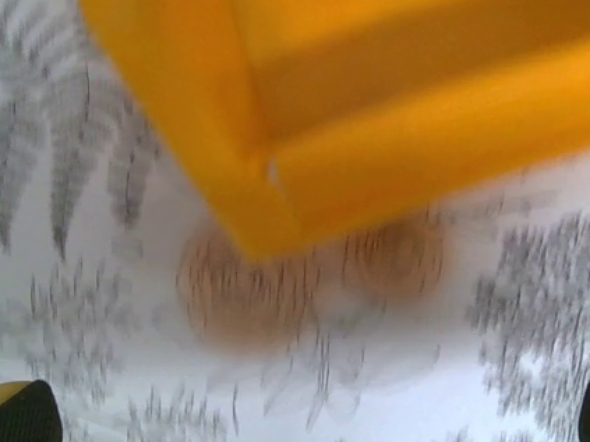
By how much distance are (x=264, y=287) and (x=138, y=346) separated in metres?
0.040

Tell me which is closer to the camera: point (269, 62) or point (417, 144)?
point (417, 144)

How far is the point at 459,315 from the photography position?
145 millimetres

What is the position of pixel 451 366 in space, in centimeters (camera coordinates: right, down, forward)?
(4.2, 3.9, 14.6)

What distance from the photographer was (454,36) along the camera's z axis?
0.473ft

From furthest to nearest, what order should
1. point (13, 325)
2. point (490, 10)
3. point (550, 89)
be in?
point (13, 325), point (490, 10), point (550, 89)

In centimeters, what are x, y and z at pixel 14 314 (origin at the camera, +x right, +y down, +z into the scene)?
(-8.3, 2.8, 16.3)

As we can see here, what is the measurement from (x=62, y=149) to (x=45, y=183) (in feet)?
0.037

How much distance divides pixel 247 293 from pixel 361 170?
0.062 m

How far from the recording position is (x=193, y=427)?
6.10 inches

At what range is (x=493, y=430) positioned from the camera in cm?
14.4

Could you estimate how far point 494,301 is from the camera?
14.4cm

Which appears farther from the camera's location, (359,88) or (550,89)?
(359,88)

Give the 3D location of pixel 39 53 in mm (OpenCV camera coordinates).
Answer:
(-77, -51, 163)

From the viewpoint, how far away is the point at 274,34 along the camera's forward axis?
15.1cm

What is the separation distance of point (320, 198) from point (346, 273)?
4.6 cm

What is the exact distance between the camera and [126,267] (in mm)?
158

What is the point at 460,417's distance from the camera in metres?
0.145

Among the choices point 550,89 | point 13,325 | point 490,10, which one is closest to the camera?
point 550,89

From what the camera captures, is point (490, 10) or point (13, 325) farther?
point (13, 325)

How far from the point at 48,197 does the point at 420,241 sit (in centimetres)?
10.9

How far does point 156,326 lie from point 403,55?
10.3cm

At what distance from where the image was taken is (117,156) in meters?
0.159
